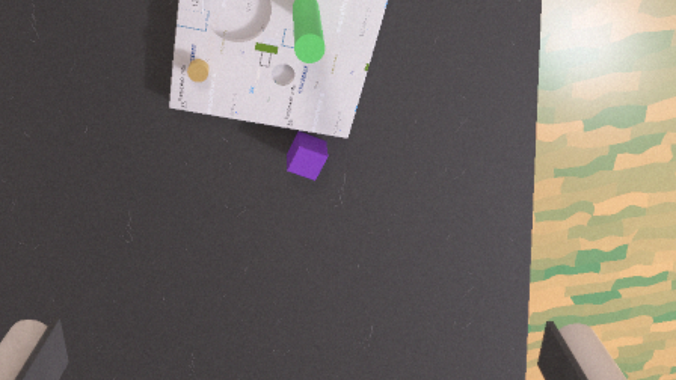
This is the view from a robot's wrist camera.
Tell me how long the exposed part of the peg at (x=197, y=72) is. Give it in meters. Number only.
0.007
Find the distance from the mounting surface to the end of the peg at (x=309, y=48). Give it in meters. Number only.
0.063
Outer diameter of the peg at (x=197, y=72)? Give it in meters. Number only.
0.013
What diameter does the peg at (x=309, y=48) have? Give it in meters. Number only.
0.016
